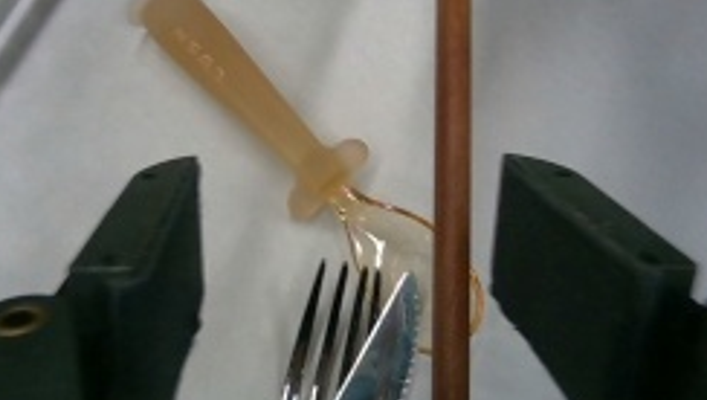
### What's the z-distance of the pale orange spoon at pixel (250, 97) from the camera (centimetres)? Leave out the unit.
18.0

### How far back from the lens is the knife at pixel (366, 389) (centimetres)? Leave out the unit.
16.4

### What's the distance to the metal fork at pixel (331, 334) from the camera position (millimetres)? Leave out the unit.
168

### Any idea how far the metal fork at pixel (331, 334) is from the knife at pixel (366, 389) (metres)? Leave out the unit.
0.016

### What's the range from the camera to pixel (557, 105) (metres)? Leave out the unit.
0.196

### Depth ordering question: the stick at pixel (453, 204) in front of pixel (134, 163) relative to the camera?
Yes

